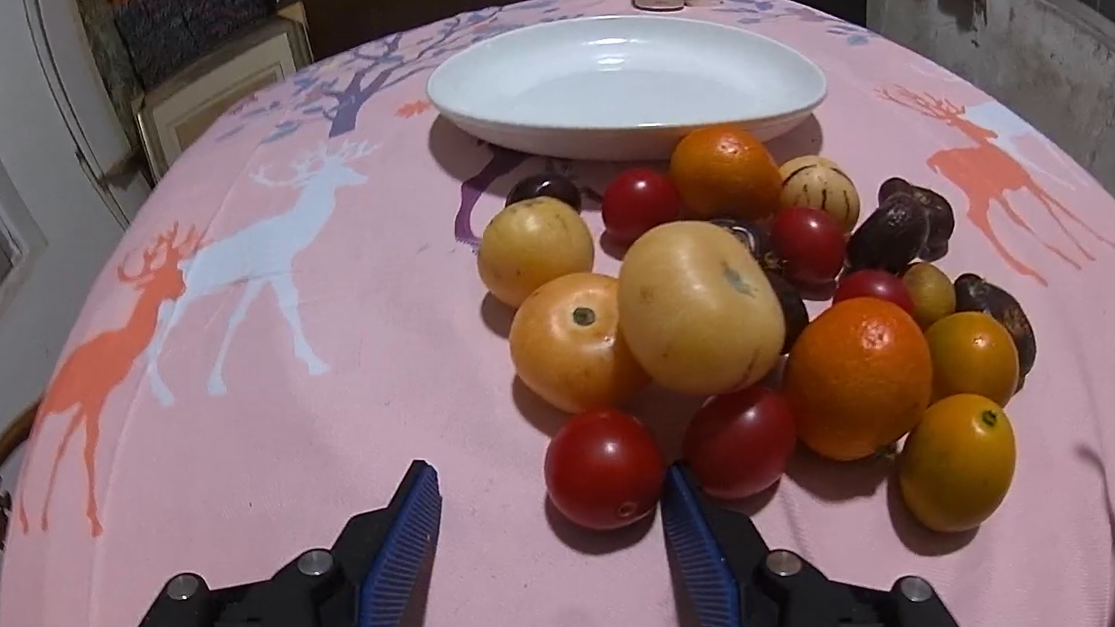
Q: After spinning the image a full circle, would the cherry tomato at <740, 442> lie left or right of centre?
A: Right
Q: If only the right half of the picture were blacked out, would the cherry tomato at <740, 442> be mostly blacked out too?
A: Yes
